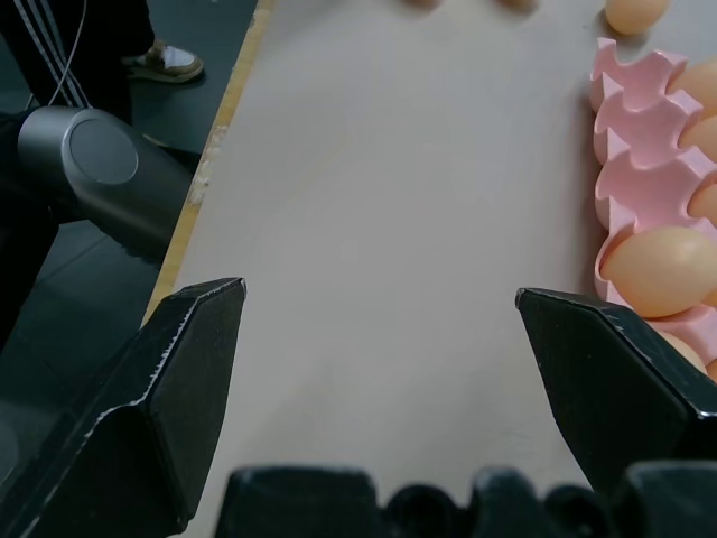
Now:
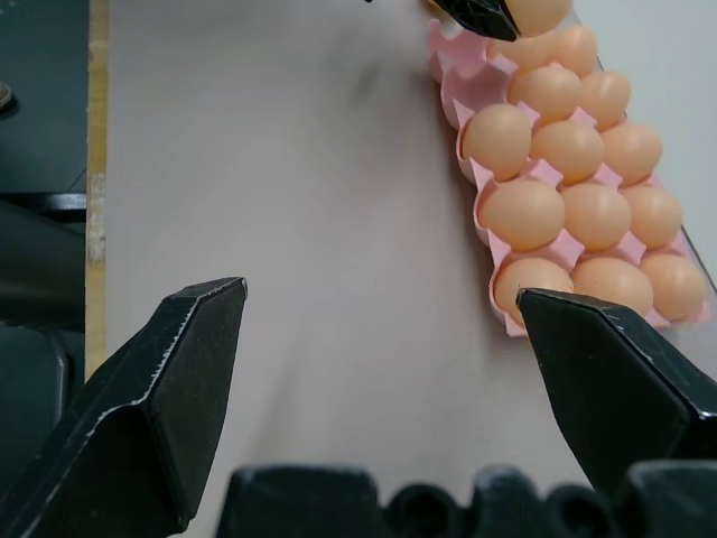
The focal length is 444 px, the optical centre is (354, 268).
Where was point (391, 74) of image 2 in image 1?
[543, 93]
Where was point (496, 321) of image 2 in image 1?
hidden
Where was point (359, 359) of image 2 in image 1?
[413, 379]
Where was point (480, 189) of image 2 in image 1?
[611, 234]
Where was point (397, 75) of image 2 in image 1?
[550, 95]
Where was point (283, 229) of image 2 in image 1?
[377, 221]
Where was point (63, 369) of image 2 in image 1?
hidden
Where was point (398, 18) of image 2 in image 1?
[569, 37]
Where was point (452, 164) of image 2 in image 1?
[586, 202]
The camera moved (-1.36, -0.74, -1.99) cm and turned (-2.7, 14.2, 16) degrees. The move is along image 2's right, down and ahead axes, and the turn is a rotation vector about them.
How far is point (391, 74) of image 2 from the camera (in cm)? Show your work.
Match in image 1: (543, 93)
Lens distortion: small
Corrected for the turn = (543, 93) rotated by (2.7, -14.2, -16) degrees = (372, 50)
Disparity in y = 50 − 74 = -24 px
Pixels from centre = 50 − 268 = -218 px
Depth = (focal length × move down − pixels from centre × move ahead) / disparity = (444 × (-0.74) − (-218) × (-1.99)) / (-24) = (-328.56 − 433.82) / (-24) = -762.38 / (-24) = 31.8 cm
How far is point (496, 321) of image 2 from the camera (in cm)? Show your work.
Match in image 1: hidden, so can't triangulate
Estimated depth ≈ 25.2 cm
